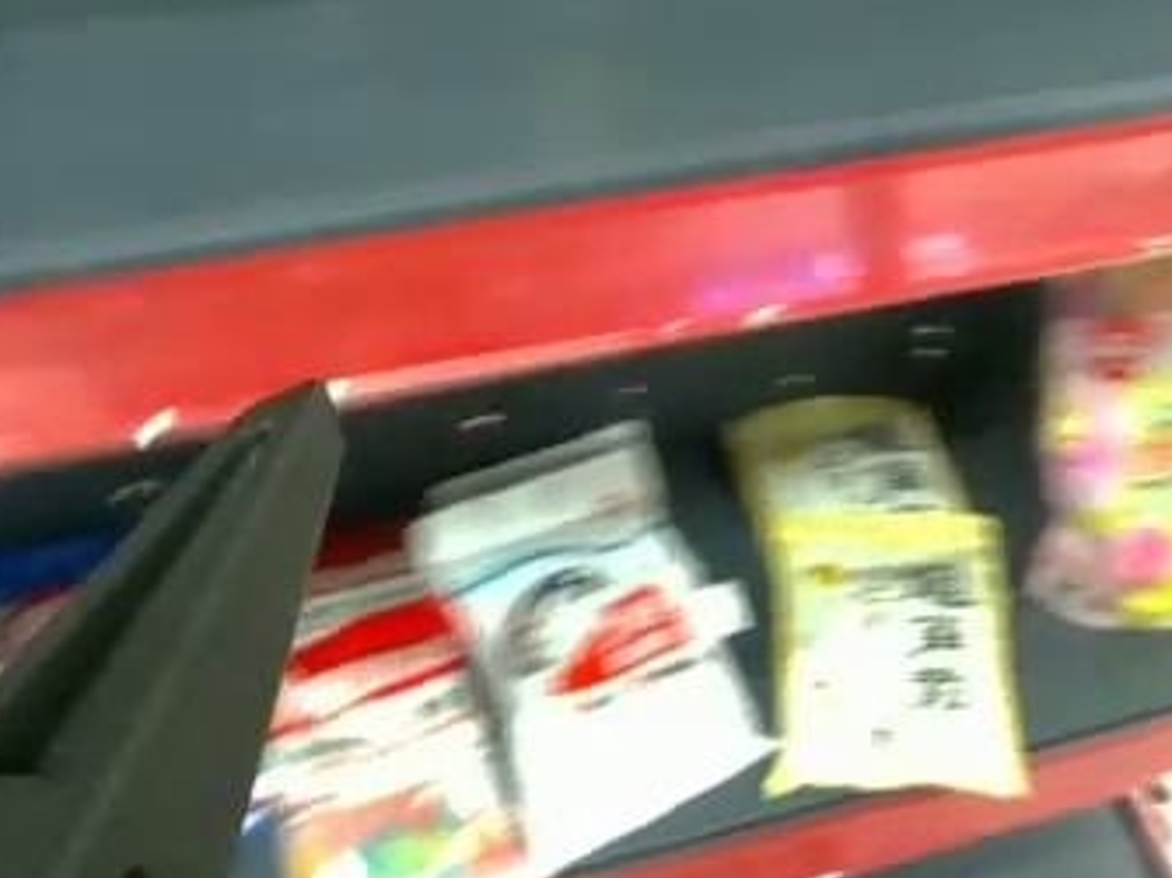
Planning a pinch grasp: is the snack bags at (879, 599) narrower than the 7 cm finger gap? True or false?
False.
